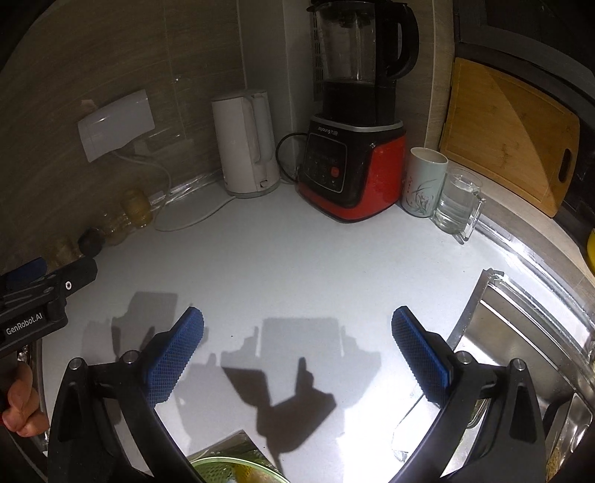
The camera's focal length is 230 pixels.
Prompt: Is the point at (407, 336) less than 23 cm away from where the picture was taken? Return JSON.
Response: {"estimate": true}

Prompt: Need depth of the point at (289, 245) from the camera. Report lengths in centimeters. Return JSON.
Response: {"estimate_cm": 42.3}

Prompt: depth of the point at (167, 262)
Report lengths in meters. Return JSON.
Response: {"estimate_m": 0.408}

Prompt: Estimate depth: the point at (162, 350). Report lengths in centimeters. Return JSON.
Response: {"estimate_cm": 7.1}

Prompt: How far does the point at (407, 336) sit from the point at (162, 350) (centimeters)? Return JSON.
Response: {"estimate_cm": 10.5}

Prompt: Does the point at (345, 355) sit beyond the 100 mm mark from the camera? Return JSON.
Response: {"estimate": true}

